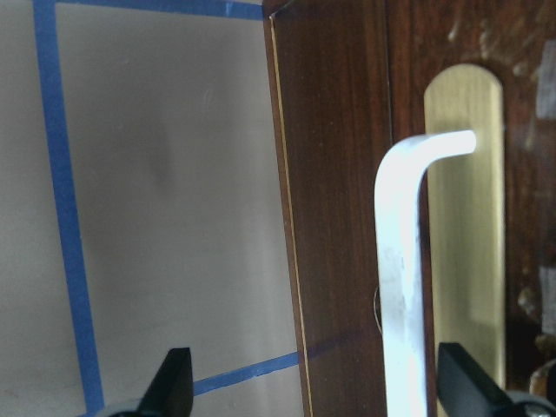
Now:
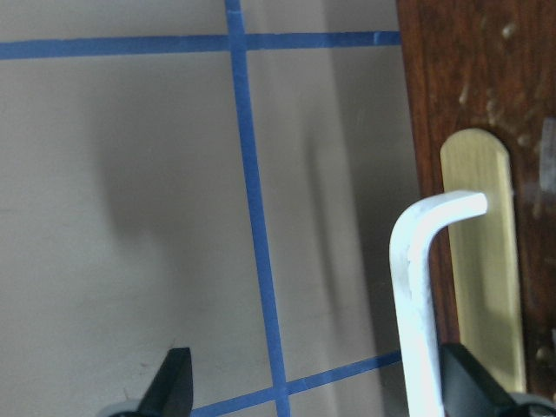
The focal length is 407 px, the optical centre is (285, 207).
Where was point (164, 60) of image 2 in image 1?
out of view
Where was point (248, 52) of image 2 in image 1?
[57, 4]
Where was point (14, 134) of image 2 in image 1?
out of view
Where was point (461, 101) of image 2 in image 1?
moved
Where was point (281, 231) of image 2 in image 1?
[103, 226]
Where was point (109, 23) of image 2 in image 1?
out of view
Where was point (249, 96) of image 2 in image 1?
[59, 59]
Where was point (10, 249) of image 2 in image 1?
out of view
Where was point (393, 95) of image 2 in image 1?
[248, 77]
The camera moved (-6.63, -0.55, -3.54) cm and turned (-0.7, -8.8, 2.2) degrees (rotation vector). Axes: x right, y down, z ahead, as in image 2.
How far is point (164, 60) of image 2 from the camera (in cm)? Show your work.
Match in image 1: out of view, so can't triangulate
Estimated depth ~ 24.8 cm
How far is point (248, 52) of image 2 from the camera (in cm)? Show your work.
Match in image 1: (57, 4)
Lens distortion: small
Without the rotation = (57, 4) rotated by (0.7, 8.8, -2.2) degrees = (125, 20)
Disparity in x = 125 - 248 = -123 px
Pixels from centre = 125 - 285 = -160 px
Depth = (focal length * move right - pixels from centre * move ahead) / disparity = (407 * (-6.63) - (-160) * (-3.54)) / (-123) = (-2698.41 - 566.4) / (-123) = -3264.81 / (-123) = 26.5 cm
